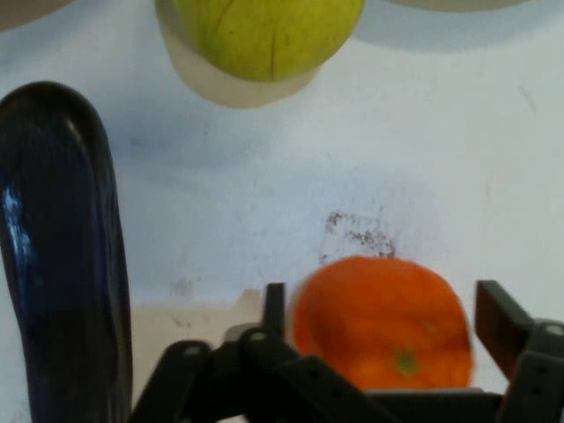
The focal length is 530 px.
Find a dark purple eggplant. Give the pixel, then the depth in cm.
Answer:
(62,248), 18.6 cm

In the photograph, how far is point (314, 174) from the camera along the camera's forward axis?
0.775 ft

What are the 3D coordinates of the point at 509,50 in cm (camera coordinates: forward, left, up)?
(25.3, -10.7, 7.5)

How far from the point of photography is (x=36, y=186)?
0.596ft

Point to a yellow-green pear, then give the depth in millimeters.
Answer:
[265,36], 188 millimeters

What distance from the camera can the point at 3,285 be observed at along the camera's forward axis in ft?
0.717

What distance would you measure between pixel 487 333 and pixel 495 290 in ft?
0.045

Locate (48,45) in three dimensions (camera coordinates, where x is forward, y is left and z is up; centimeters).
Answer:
(23.0, 10.0, 7.1)

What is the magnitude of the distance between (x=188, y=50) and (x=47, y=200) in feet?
0.308

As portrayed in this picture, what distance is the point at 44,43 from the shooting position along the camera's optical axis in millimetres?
229

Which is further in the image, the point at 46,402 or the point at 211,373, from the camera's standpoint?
the point at 46,402

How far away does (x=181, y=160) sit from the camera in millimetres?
231

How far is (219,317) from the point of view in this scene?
226 millimetres

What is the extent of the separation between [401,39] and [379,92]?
0.028 meters

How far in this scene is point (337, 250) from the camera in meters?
0.234

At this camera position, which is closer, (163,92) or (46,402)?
(46,402)

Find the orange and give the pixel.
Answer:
[379, 322]

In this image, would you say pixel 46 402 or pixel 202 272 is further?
pixel 202 272

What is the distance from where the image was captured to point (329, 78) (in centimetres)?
24.2

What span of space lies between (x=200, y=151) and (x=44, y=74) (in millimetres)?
73
